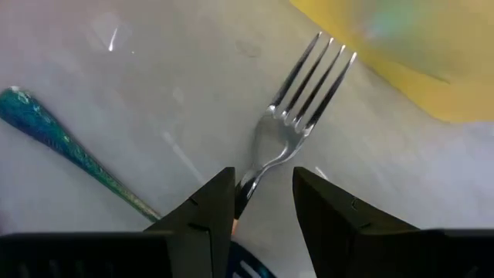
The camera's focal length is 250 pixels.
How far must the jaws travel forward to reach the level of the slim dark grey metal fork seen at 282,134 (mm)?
18 mm.
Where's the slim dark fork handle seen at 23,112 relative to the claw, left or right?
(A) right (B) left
(B)
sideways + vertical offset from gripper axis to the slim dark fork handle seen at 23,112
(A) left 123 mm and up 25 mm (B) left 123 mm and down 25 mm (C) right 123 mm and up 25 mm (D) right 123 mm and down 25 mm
(A)
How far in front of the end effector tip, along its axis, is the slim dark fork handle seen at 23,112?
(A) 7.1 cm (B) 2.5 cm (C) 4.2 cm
(B)
